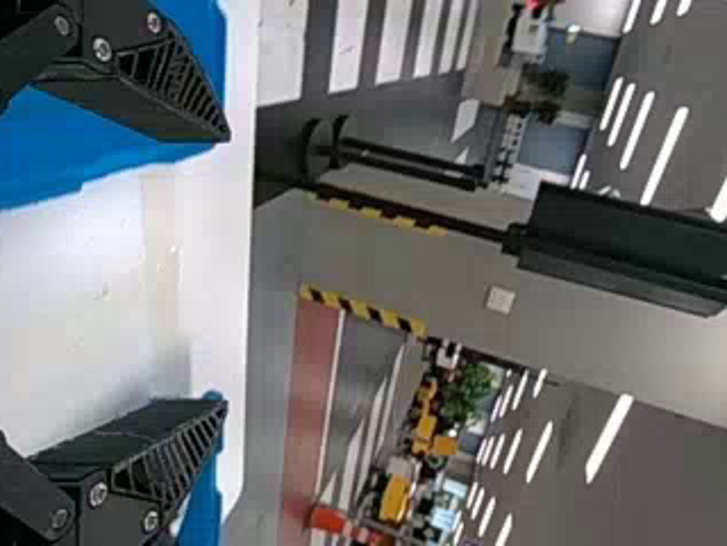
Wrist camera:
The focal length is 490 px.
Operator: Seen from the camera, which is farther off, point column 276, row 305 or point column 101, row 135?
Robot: Point column 276, row 305
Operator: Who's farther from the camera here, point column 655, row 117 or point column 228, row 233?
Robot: Point column 655, row 117
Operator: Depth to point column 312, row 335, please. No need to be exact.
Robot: 3.5 meters
